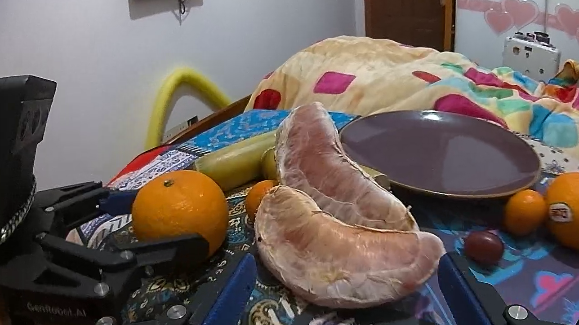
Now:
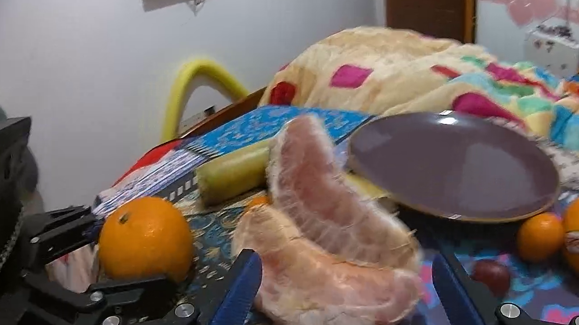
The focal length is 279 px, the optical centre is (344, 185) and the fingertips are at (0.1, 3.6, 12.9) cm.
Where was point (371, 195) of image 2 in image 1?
[370, 174]
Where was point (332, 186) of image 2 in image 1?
[336, 164]
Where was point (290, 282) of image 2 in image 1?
[314, 256]
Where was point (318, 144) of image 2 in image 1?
[322, 127]
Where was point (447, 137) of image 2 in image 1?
[433, 130]
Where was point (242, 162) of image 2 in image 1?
[238, 155]
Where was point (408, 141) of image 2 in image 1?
[396, 135]
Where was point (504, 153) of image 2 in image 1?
[486, 144]
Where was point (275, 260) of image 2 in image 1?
[299, 236]
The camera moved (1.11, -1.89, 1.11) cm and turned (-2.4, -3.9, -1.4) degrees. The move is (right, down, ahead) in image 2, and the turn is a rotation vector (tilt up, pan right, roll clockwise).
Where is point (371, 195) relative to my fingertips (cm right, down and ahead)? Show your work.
Same point in image 1: (370, 174)
Lens distortion: small
With the camera's turn undone = (370, 174) rotated by (2.4, 3.9, 1.4) degrees = (390, 163)
Parallax in y = 163 − 195 = -32 px
Pixels from centre = 163 − 185 = -22 px
Depth = (focal length × move down − pixels from centre × move ahead) ÷ parallax = (279 × (-1.89) − (-22) × 1.11) ÷ (-32) = (-527.31 − (-24.42)) ÷ (-32) = -502.89 ÷ (-32) = 15.7 cm
Right of the camera = (x − centre x) × depth ÷ focal length = (371 − 344) × 15.7 ÷ 279 = 1.5 cm
Down from the camera = (y − centre y) × depth ÷ focal length = (195 − 185) × 15.7 ÷ 279 = 0.6 cm
Offset = (right, down, depth) − fingertips = (1.5, 0.6, 15.7) − (0.1, 3.6, 12.9) = (1.4, -3.0, 2.8) cm
Between the fingers? no
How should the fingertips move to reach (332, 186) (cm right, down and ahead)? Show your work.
Same point in image 1: (336, 164)
Lens distortion: small
With the camera's turn undone = (336, 164) rotated by (2.4, 3.9, 1.4) degrees = (356, 152)
Parallax in y = 152 − 186 = -34 px
Pixels from centre = 152 − 185 = -33 px
Depth = (focal length × move down − pixels from centre × move ahead) ÷ parallax = (279 × (-1.89) − (-33) × 1.11) ÷ (-34) = (-527.31 − (-36.63)) ÷ (-34) = -490.68 ÷ (-34) = 14.4 cm
Right of the camera = (x − centre x) × depth ÷ focal length = (332 − 344) × 14.4 ÷ 279 = -0.6 cm
Down from the camera = (y − centre y) × depth ÷ focal length = (186 − 185) × 14.4 ÷ 279 = 0.1 cm
Offset = (right, down, depth) − fingertips = (-0.6, 0.1, 14.4) − (0.1, 3.6, 12.9) = (-0.7, -3.5, 1.5) cm
Between the fingers? no
